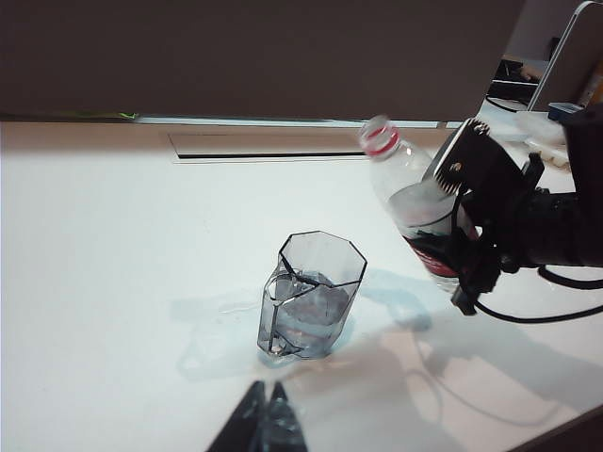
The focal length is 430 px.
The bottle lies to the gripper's right.
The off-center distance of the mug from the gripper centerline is 9 millimetres to the right.
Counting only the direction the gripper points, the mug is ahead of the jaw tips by 217 millimetres.
